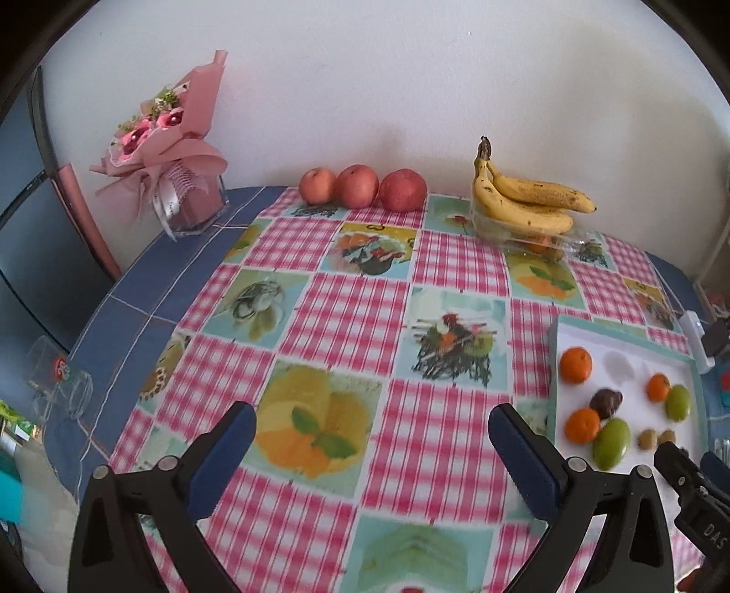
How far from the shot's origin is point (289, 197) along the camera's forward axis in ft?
1.67

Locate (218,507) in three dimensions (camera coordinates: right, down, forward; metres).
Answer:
(-0.138, 0.170, 0.186)

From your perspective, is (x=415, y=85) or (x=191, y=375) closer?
(x=191, y=375)

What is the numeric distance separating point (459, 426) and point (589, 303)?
0.840ft

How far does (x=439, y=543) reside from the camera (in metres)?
0.17

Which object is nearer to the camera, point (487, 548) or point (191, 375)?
point (487, 548)

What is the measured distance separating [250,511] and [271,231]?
1.307 ft

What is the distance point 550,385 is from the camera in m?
0.23

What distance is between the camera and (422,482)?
20.4 cm

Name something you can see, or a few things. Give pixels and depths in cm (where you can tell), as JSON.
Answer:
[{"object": "tray", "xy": [555, 364], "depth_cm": 22.7}, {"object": "clear vase", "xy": [181, 183]}, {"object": "empty glass jar", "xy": [59, 388]}]

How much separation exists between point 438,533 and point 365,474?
8.2 centimetres

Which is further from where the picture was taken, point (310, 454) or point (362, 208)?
point (362, 208)

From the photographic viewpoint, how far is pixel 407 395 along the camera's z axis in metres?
0.25

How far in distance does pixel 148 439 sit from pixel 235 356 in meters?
0.15

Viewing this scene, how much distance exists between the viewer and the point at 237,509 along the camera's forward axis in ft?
0.61

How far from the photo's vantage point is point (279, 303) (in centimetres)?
33.3

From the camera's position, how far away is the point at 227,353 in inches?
11.48

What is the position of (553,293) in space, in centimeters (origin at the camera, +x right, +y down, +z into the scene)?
(24.2, -3.7, 31.1)
